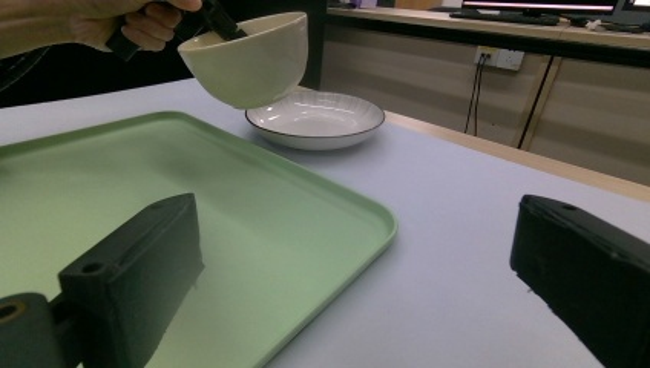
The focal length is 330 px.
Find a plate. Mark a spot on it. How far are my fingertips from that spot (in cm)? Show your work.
Where the fingertips would meet: at (350, 203), depth ≈ 11.2 cm
Plate: at (316, 120), depth ≈ 47.7 cm
Forward = object depth - fingertip depth = 47.7 - 11.2 = 36.5 cm
Right of the fingertips ≈ -2.0 cm
Down from the fingertips ≈ -9.7 cm
Straight-line distance = √(forward² + right² + down²) = √(36.5² + (-2.0)² + (-9.7)²) = 37.8 cm
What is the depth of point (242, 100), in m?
0.302
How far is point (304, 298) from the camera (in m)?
0.216
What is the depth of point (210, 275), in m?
0.229
